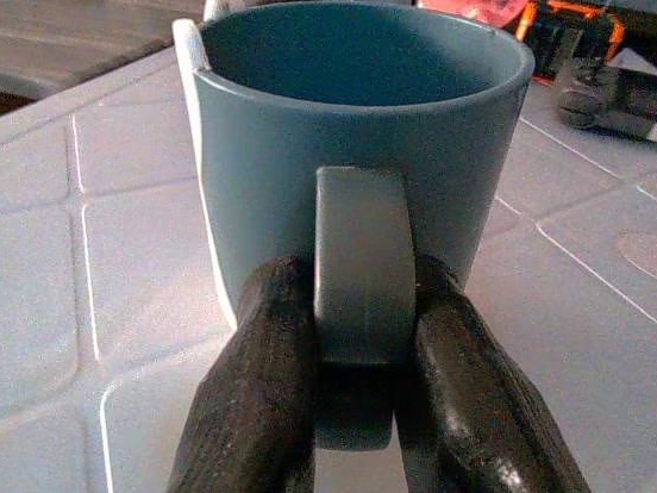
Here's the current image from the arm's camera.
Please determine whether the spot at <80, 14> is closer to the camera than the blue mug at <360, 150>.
no
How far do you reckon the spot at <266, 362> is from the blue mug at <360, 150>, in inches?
1.6 inches
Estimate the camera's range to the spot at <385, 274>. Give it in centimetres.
7.1 centimetres
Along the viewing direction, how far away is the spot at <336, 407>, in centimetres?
7.8 centimetres
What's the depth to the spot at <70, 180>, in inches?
8.7 inches
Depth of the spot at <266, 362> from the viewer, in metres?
0.063 metres
